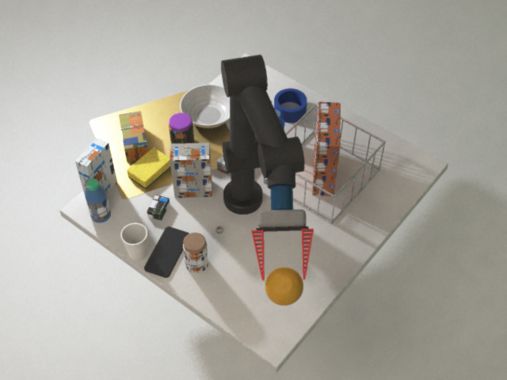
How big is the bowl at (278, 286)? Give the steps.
True size ≈ 8.3 cm
Edges: (264, 286), (303, 286)
Size in the image = 303 − 264 = 39 px
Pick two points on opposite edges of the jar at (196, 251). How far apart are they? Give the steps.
True size ≈ 5.8 cm
Edges: (184, 253), (207, 251)
Size in the image = √((207 − 184)² + (253 − 251)²) = 23 px
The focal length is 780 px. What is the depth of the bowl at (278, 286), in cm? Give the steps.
Depth = focal length × true size ÷ size in the image = 780 × 8.3 ÷ 39 = 166.0 cm
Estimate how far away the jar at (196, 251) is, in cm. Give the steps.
Depth = focal length × true size ÷ size in the image = 780 × 5.8 ÷ 23 = 196.7 cm
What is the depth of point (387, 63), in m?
3.526
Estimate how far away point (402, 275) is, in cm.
284.2
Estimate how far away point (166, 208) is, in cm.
216.2
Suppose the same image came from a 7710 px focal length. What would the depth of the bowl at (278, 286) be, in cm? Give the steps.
Depth = focal length × true size ÷ size in the image = 7710 × 8.3 ÷ 39 = 1640.8 cm
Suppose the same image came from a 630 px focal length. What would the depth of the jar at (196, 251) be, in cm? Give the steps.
Depth = focal length × true size ÷ size in the image = 630 × 5.8 ÷ 23 = 158.9 cm
